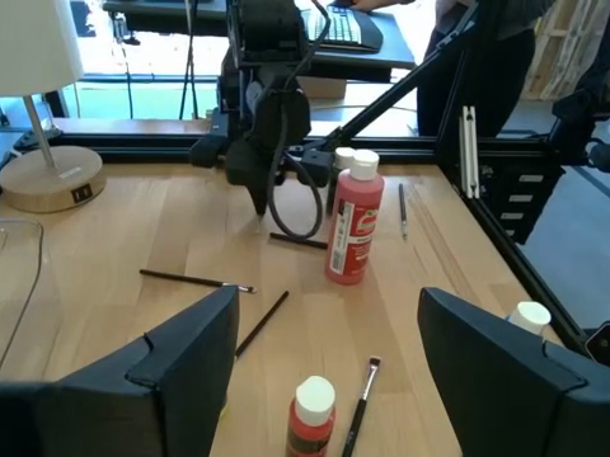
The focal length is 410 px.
Would moving the gripper 0.2 m in its pointing direction leave it still before the red bottle at column 360, row 183?
Answer: Yes.
Does the ray from the fingers go within 0.03 m of the red bottle at column 360, row 183?
Answer: No.
